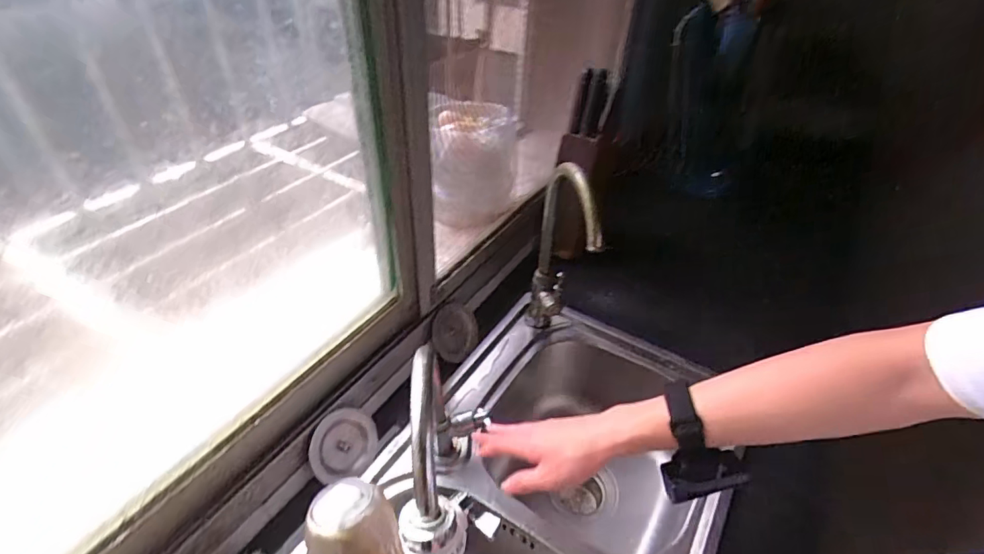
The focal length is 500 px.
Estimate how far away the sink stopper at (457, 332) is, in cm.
75.7
